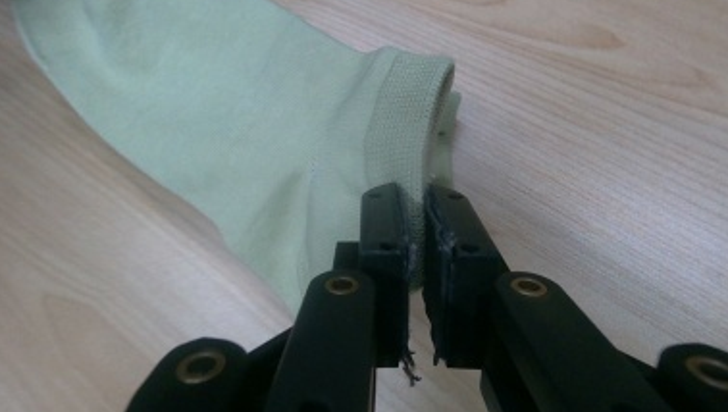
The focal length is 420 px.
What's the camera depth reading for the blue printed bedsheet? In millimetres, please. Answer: I don't see a blue printed bedsheet.
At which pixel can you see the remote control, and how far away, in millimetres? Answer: I don't see the remote control anywhere in the frame.
the cuff further than 77 mm from cam Answer: Yes
